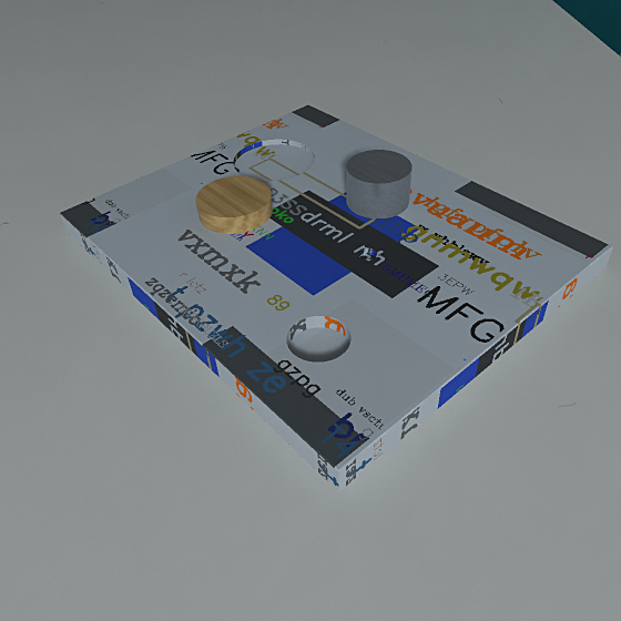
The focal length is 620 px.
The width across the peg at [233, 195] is 3 cm.
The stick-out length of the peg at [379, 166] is 2 cm.
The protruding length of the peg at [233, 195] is 1 cm.
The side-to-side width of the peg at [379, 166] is 3 cm.
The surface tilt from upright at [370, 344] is 90 degrees.
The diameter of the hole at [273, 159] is 4 cm.
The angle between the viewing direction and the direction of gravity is 47 degrees.
